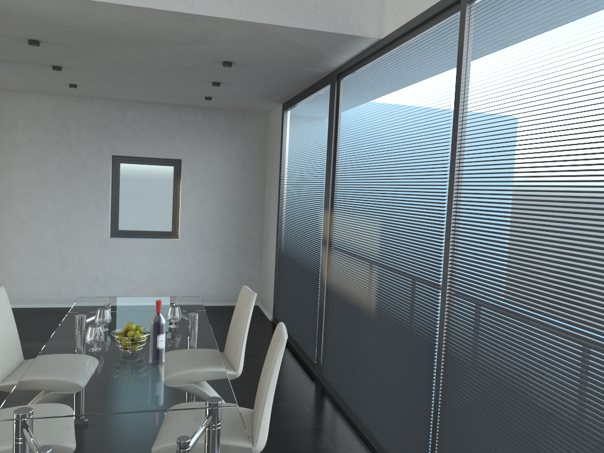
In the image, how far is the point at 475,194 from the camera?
2408mm

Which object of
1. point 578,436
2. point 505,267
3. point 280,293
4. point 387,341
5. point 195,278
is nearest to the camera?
point 578,436

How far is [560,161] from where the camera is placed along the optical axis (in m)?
1.90

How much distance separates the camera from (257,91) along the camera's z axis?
18.5 feet

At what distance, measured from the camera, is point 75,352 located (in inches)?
110

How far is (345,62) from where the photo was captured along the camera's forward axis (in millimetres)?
4215

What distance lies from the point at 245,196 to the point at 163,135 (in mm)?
1367

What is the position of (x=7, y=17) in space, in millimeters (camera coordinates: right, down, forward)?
(-1938, -1378, 3447)

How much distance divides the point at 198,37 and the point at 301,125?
2002 mm

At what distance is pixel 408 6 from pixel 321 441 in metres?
2.82

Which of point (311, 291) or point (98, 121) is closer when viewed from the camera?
point (311, 291)

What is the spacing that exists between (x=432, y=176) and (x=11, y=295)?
5884 mm

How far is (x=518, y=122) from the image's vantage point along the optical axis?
7.03 ft

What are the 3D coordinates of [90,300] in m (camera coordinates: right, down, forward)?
(-1.62, 0.57, 4.01)

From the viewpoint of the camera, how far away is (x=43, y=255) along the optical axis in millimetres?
6676

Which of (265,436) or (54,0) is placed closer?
(265,436)

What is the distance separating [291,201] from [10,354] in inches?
132

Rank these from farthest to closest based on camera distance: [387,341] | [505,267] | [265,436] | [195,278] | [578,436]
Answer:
[195,278] > [387,341] > [265,436] > [505,267] > [578,436]

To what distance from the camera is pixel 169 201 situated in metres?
7.23

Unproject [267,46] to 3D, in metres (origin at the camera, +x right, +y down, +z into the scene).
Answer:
(-0.25, -1.32, 3.86)

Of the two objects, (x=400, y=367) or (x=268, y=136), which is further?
(x=268, y=136)

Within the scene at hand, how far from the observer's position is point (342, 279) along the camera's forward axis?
4.20 metres

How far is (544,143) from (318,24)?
191 cm
